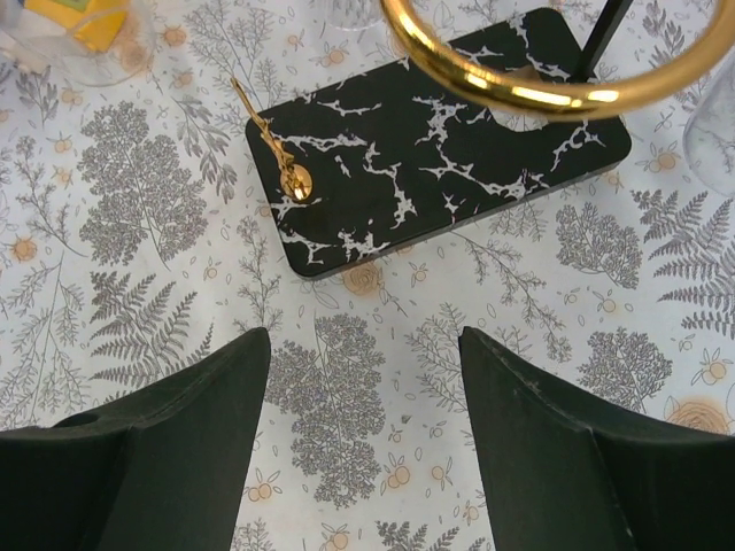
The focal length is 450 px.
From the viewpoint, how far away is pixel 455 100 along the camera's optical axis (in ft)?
1.111

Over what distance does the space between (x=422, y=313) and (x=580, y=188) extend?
15.3 cm

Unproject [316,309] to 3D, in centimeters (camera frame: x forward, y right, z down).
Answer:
(33.5, -3.8, 2.1)

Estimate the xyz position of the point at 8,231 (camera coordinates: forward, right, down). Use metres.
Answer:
(0.368, -0.296, -0.041)

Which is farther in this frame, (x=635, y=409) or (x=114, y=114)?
(x=114, y=114)

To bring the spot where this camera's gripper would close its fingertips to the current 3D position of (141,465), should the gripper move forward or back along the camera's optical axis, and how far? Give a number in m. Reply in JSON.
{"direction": "back", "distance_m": 0.082}

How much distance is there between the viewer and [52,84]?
1.293 feet

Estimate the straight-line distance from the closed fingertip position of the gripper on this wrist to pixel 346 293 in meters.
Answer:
0.187

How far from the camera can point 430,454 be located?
0.308 m

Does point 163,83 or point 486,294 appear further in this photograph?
point 163,83

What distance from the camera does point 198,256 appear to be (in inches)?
13.79

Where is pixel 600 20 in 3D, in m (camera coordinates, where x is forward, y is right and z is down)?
(0.274, 0.142, -0.160)

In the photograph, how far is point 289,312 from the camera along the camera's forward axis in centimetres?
33.5

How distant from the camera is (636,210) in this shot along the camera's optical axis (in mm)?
331

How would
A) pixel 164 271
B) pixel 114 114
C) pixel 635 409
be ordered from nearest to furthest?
pixel 635 409 → pixel 164 271 → pixel 114 114

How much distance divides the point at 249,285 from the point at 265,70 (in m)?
0.185

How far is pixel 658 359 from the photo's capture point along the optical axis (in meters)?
0.309

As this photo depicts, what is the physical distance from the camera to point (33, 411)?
335 millimetres

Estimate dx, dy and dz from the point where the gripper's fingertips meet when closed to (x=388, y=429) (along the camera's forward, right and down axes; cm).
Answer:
(16.4, 1.6, 8.5)

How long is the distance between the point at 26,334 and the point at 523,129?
411 mm

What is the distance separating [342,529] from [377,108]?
0.303 meters

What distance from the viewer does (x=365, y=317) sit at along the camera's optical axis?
1.085ft

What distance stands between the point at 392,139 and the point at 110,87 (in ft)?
0.838

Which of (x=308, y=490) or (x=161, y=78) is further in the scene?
(x=161, y=78)

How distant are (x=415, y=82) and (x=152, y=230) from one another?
23.7cm

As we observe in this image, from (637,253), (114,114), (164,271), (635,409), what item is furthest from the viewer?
(114,114)

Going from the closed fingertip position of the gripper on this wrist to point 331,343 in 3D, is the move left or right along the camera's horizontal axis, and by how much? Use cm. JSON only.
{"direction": "left", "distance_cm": 2.5}
